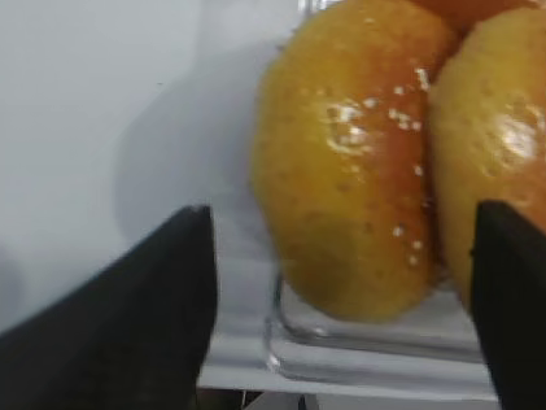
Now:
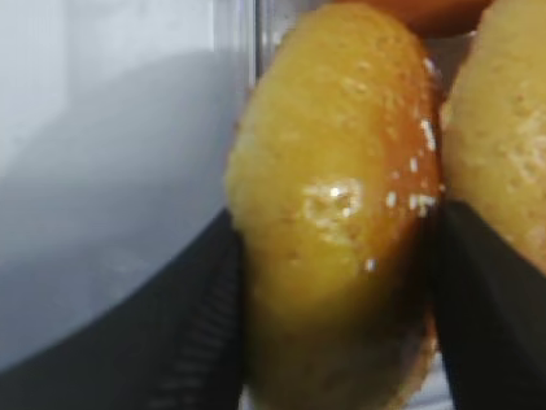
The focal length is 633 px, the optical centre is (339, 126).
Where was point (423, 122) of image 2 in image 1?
[420, 67]
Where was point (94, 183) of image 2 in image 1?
[202, 126]
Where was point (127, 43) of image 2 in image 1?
[241, 27]
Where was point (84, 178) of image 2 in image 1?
[197, 121]
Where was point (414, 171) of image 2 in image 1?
[404, 96]
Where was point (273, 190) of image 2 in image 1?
[294, 85]
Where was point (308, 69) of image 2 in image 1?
[336, 17]
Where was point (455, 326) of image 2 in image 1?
on the gripper
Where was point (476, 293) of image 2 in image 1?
on the gripper
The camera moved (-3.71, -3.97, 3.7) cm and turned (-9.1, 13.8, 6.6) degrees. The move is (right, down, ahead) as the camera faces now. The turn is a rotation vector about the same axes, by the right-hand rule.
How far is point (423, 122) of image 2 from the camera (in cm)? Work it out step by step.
Match in image 1: (420, 67)
Lens distortion: small
Corrected for the turn = (420, 67) rotated by (9.1, -13.8, -6.6) degrees = (253, -37)
Shift in x = 253 - 423 = -170 px
Pixels from centre = 253 - 339 = -86 px
Depth = (focal length × move right - pixels from centre × move ahead) / shift = (633 × (-3.71) - (-86) × 3.7) / (-170) = (-2348.43 - (-318.2)) / (-170) = -2030.23 / (-170) = 11.9 cm
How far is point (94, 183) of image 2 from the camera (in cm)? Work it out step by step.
Match in image 1: (202, 126)
Lens distortion: small
Corrected for the turn = (202, 126) rotated by (9.1, -13.8, -6.6) degrees = (22, 47)
Shift in y = 47 - 183 = -136 px
Pixels from centre = 47 - 126 = -79 px
Depth = (focal length × move down - pixels from centre × move ahead) / shift = (633 × (-3.97) - (-79) × 3.7) / (-136) = (-2513.01 - (-292.3)) / (-136) = -2220.71 / (-136) = 16.3 cm
